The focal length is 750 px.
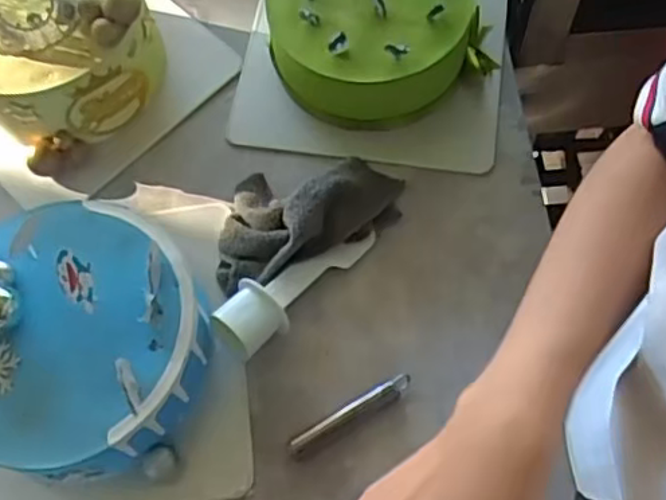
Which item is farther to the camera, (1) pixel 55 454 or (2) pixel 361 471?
(2) pixel 361 471

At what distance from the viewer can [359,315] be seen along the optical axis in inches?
26.83

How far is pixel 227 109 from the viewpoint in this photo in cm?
77.5

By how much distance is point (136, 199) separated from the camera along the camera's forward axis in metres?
0.746

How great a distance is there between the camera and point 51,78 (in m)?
0.689

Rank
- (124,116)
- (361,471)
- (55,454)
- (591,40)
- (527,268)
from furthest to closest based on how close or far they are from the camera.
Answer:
1. (591,40)
2. (124,116)
3. (527,268)
4. (361,471)
5. (55,454)

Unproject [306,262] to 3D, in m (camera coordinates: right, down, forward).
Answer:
(-0.024, 0.011, 0.683)

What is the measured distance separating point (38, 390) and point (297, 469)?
8.39 inches

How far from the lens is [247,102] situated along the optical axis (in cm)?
76.4

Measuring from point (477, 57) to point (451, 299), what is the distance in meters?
0.253

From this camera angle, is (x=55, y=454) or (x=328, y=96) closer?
(x=55, y=454)

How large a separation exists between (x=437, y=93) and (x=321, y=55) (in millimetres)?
119

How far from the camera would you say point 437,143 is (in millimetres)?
732

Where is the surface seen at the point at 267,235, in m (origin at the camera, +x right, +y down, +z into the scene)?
(-0.058, -0.013, 0.672)

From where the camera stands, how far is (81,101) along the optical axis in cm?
70.9

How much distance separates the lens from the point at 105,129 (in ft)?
2.492

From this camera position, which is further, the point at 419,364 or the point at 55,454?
the point at 419,364

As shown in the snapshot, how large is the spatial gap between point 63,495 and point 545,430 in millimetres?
468

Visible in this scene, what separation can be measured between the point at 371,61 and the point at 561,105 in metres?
0.422

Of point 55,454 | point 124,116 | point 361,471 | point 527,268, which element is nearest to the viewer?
point 55,454

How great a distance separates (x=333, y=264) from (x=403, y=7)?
0.824ft

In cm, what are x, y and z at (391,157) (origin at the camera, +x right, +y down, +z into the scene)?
(5.8, -9.1, 73.6)

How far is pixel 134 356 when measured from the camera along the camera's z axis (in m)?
0.591
